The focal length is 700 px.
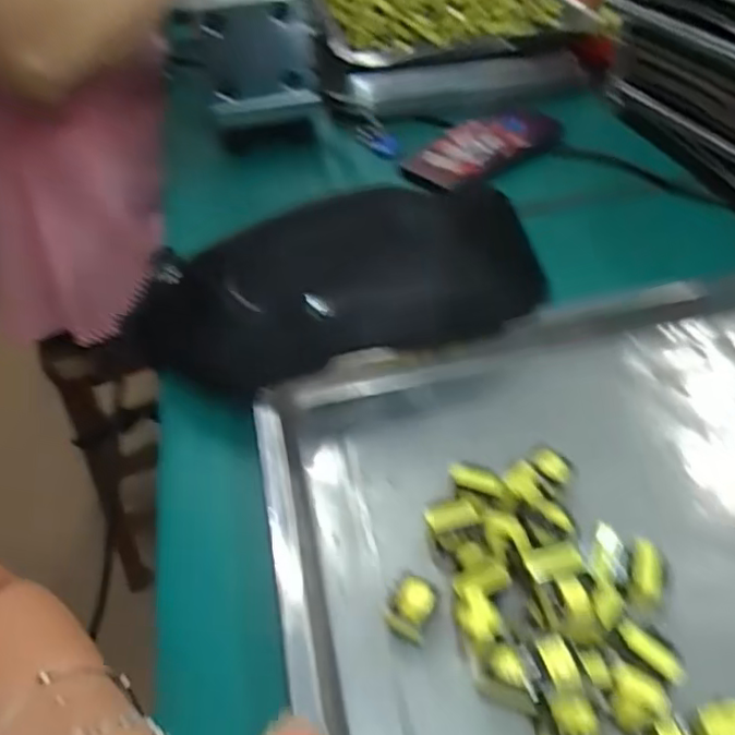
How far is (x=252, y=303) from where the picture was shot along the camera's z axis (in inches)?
17.38

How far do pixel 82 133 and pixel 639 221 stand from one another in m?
0.596

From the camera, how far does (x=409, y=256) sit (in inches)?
17.39

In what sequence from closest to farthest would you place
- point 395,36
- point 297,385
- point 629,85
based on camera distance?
1. point 297,385
2. point 629,85
3. point 395,36

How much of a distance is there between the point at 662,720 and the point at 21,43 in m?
0.689

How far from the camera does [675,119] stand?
2.036ft

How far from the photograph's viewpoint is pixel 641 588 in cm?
31.6

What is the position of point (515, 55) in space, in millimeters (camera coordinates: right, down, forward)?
(163, -344, 770)

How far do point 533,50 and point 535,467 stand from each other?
23.13 inches

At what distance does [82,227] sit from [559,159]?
0.530 meters

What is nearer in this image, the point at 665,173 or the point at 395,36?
the point at 665,173

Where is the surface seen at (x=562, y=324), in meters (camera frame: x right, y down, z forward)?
(0.125, -0.028, 0.449)

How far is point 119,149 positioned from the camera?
79.9 centimetres

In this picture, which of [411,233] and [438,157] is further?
[438,157]

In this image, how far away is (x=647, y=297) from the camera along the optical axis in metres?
0.449

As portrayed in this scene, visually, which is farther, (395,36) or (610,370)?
(395,36)

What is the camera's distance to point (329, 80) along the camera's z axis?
0.760 meters

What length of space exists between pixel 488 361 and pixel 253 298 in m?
0.154

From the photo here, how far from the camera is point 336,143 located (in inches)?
28.12

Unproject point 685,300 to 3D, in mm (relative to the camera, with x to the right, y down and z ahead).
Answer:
(207, -44, 454)

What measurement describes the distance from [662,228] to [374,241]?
30.6cm

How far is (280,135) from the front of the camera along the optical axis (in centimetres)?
73.3

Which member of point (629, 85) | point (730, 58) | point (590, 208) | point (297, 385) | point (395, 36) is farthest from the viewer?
point (395, 36)
